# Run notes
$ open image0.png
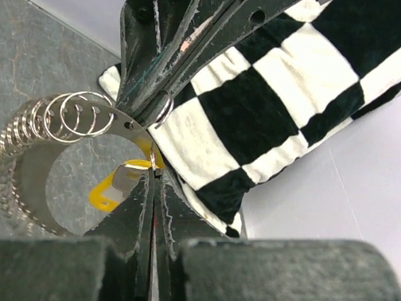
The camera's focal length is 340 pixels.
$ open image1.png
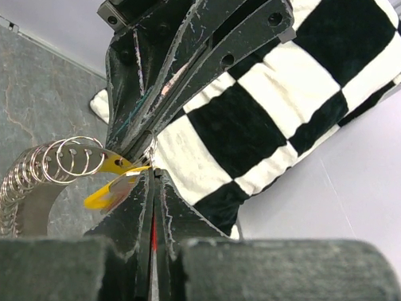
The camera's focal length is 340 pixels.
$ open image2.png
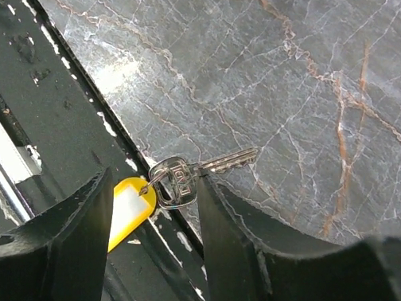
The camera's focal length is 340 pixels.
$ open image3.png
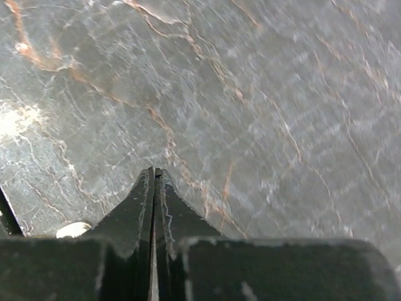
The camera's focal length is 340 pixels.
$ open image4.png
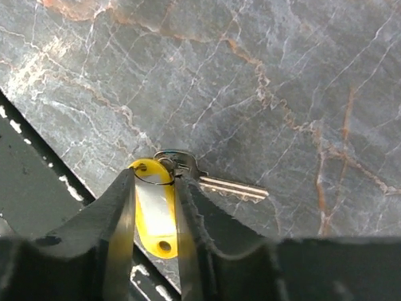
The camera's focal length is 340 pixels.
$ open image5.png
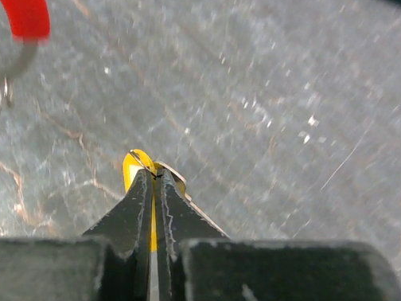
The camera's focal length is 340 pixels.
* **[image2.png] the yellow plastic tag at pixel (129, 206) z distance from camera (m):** 0.167
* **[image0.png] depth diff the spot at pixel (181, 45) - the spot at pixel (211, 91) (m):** -0.506
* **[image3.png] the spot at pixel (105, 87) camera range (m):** 0.187
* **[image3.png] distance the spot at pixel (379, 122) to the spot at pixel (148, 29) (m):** 0.150
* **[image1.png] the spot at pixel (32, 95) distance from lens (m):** 0.568
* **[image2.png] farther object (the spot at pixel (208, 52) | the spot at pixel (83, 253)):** spot at pixel (208, 52)
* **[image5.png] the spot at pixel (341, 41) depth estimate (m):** 0.453
